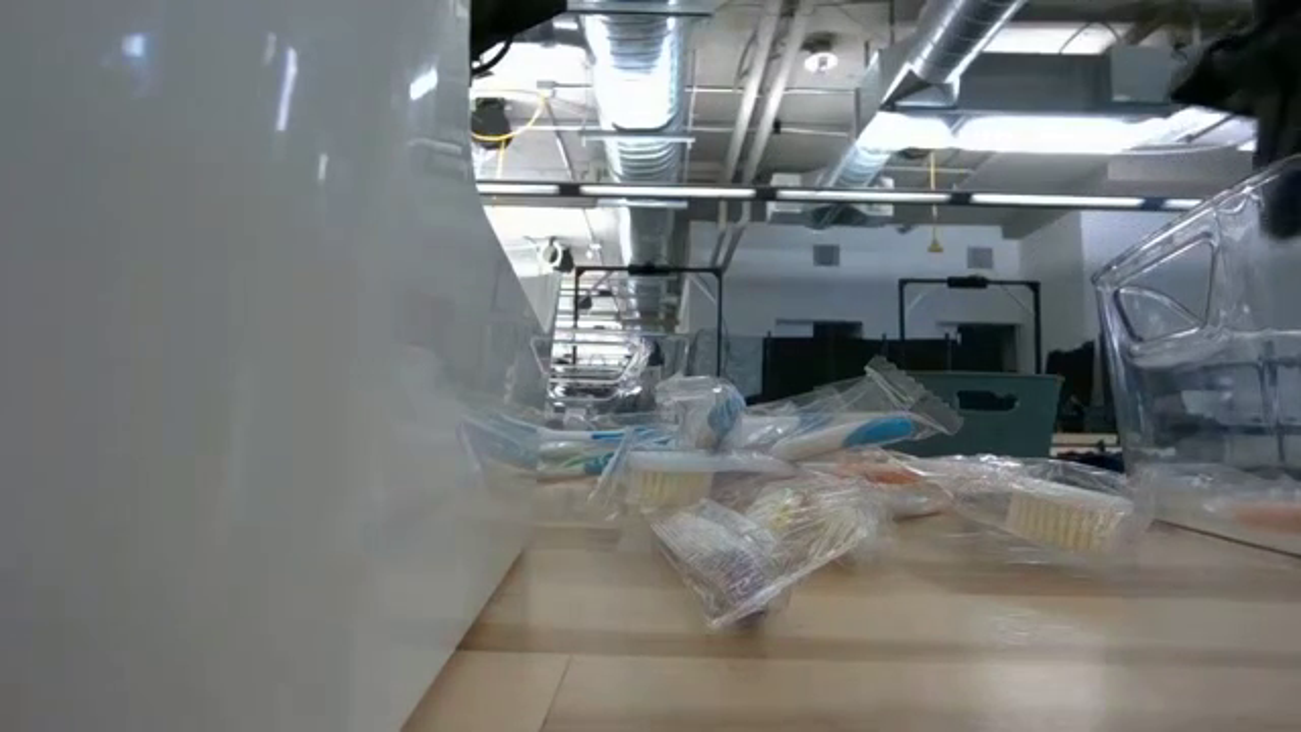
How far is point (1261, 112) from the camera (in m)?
0.319
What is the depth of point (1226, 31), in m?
0.293
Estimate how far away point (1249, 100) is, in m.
0.316
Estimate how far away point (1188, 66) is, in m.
0.314
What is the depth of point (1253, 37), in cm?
29.1
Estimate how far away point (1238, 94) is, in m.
0.314
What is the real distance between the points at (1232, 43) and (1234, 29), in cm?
0.7
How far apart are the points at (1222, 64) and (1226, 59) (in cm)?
0.4
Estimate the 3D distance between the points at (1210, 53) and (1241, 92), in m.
0.035
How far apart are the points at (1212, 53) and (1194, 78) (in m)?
0.011
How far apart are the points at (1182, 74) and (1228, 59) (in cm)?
1.8
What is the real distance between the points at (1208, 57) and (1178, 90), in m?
0.024
